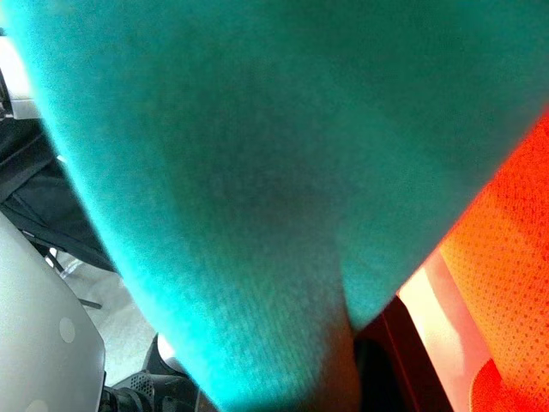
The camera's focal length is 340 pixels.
What depth would a depth sensor at the camera report for the point at x=186, y=59? 2 inches
Quick check: how far is the point at x=366, y=257 from the point at x=441, y=391? 1 inch
Give the depth of the point at x=366, y=257 relative to the camera. 2 inches
How far is the point at x=289, y=338 away from the point at x=186, y=59? 2 inches
Now find how far the point at x=389, y=285 is from the point at x=181, y=71. 2 inches
How far away does the point at x=343, y=296 sit from the point where this was shot? 2 inches
Give the depth of the point at x=289, y=338 relative to the camera. 2 inches
